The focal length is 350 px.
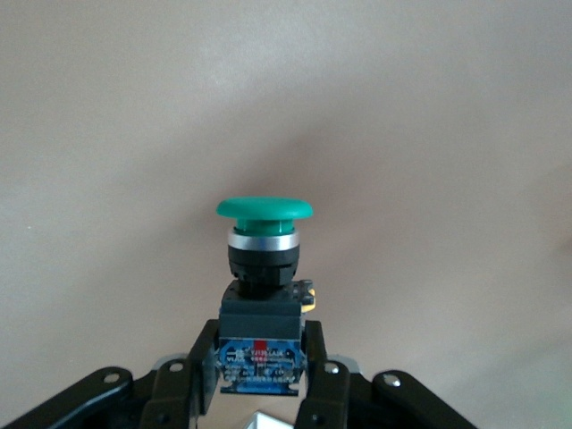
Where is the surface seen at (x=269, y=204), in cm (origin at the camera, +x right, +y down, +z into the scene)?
(-0.8, -0.5, 14.3)

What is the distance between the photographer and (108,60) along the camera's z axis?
0.963ft

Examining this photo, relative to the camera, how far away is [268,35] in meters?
0.292

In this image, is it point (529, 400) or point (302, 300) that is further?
point (529, 400)

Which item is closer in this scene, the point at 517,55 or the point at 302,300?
the point at 302,300

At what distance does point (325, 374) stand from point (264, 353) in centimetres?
3.5

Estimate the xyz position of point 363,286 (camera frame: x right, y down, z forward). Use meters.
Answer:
(0.083, 0.078, 0.383)

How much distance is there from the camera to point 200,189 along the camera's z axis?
33.7cm

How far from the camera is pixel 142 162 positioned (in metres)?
0.325

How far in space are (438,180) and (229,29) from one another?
9.45 inches

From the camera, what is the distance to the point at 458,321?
1.331 feet

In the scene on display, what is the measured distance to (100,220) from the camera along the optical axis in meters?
0.342

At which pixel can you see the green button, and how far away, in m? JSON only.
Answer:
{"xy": [264, 259], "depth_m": 0.139}

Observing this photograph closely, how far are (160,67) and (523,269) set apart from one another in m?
0.428

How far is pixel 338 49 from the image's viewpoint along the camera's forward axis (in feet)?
0.980

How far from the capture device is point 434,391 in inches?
17.44

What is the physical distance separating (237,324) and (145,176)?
237mm

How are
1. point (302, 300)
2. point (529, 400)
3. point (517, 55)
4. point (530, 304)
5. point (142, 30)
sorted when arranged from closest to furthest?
point (302, 300), point (142, 30), point (517, 55), point (530, 304), point (529, 400)
